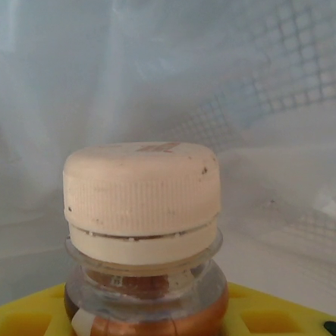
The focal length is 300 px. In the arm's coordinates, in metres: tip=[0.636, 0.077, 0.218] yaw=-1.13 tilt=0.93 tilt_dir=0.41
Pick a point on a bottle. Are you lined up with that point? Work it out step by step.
Bottle: pixel (143, 227)
Where the gripper would land, going straight down: (150, 292)
Offset right in the picture ~ -0.002 m
Offset up in the picture ~ 0.007 m
Picture right, in the arm's axes = (cos(yaw), sin(yaw)) = (cos(-1.13), sin(-1.13)) = (0.427, -0.904)
Picture up, in the arm's axes = (-sin(yaw), cos(yaw)) = (0.904, 0.427)
Move = offset right * picture right + offset up * picture up = -0.002 * (0.427, -0.904) + 0.007 * (0.904, 0.427) = (0.005, 0.005) m
New position = tip + move = (0.636, 0.077) + (0.005, 0.005) = (0.641, 0.082) m
Length of the move = sqrt(0.005**2 + 0.005**2) = 0.007 m
Lined up (within 0.02 m)? 0.007 < 0.02, so yes
